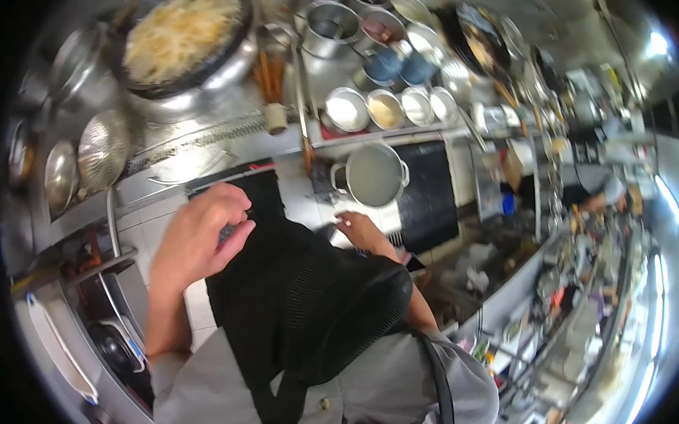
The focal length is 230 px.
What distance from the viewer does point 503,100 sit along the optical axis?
986 millimetres

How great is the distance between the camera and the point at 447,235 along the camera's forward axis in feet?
6.013

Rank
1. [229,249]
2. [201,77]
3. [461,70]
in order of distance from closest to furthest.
[229,249] → [201,77] → [461,70]

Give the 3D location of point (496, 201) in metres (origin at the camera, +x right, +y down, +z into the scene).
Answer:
(1.352, -0.083, 1.646)

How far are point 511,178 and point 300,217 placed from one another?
1704 mm

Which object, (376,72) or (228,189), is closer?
(228,189)

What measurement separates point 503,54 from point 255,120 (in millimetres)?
1333

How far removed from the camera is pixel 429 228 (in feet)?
5.890

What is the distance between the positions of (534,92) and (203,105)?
1.826 metres

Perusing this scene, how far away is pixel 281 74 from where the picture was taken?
0.591 m

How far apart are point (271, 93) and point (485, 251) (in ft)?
6.317

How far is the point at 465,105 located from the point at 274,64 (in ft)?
2.522

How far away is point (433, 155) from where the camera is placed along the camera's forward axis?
1.764 metres

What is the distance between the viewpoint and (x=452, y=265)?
1.677 metres

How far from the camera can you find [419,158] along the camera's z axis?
5.644ft

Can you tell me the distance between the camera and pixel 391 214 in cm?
166.8

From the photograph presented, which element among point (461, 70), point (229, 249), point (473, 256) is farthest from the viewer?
point (473, 256)

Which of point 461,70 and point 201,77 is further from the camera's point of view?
point 461,70

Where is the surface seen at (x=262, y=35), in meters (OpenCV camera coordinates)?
(-0.248, -0.539, 0.521)

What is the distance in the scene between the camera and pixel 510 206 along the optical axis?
5.369 feet

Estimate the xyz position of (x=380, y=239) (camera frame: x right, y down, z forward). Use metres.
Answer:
(0.092, 0.062, 0.507)

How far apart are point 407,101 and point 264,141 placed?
0.441 m

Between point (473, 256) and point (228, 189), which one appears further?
point (473, 256)
